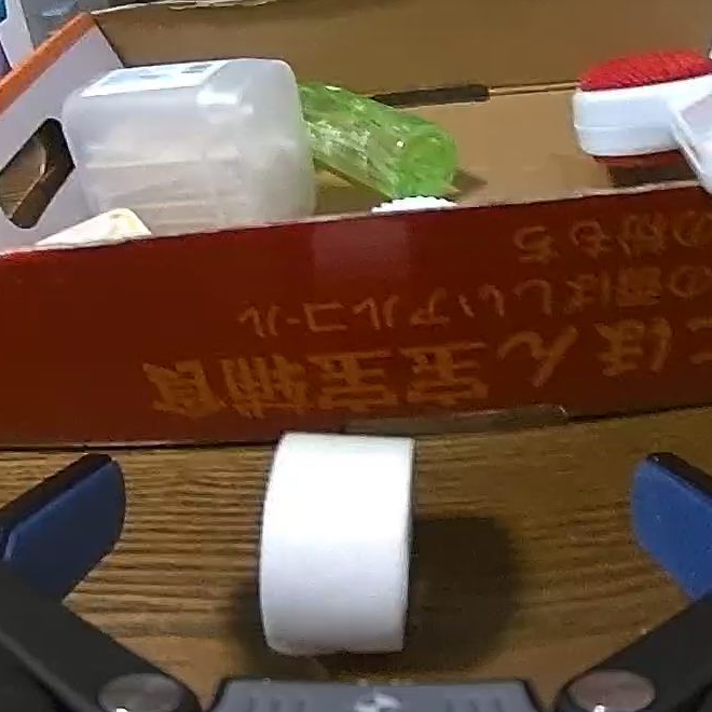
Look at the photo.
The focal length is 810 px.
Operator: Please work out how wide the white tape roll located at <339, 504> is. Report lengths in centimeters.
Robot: 2.6 cm
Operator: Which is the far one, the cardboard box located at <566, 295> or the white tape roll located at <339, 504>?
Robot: It would be the cardboard box.
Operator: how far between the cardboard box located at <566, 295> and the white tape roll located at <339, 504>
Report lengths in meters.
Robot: 0.072 m
